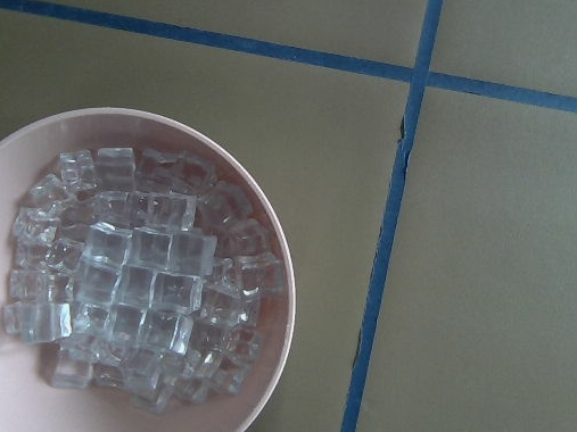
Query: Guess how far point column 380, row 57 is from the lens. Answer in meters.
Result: 0.362 m
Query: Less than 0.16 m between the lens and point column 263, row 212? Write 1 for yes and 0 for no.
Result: 0
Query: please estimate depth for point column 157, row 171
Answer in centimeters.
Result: 33.0 cm
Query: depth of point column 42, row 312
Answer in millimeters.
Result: 329 mm
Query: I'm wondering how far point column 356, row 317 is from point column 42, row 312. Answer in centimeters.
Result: 20.3 cm
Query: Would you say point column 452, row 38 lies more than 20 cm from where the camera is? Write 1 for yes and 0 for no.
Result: 1
